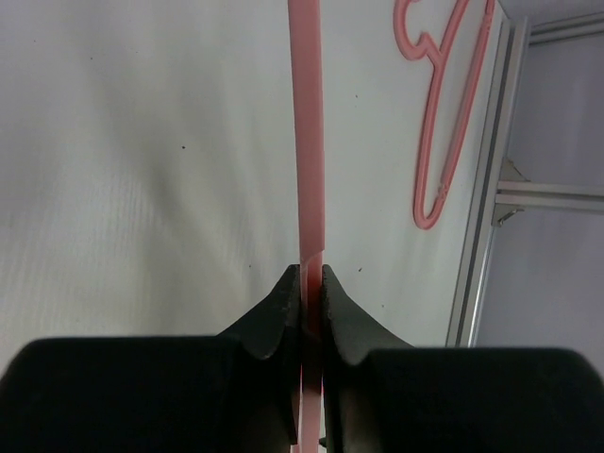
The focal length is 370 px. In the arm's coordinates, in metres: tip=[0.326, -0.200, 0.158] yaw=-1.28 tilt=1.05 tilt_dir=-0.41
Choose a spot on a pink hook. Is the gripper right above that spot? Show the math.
Pink hook: at (425, 47)
Going straight down, the gripper lands at: (153, 236)
Gap right in the picture: about 0.342 m
Gap up in the picture: about 0.194 m
Picture right, in the arm's axes = (cos(yaw), sin(yaw)) = (cos(-1.28), sin(-1.28)) = (0.287, -0.958)
Picture up, in the arm's axes = (-sin(yaw), cos(yaw)) = (0.958, 0.287)
Move = gap right * picture right + gap up * picture up = 0.342 * (0.287, -0.958) + 0.194 * (0.958, 0.287) = (0.284, -0.272) m
Goal = tip + move = (0.326, -0.200) + (0.284, -0.272) = (0.610, -0.472) m
Length of the move = sqrt(0.284^2 + (-0.272)^2) = 0.393 m
Lined up (within 0.02 m)? 0.393 >= 0.02, so no
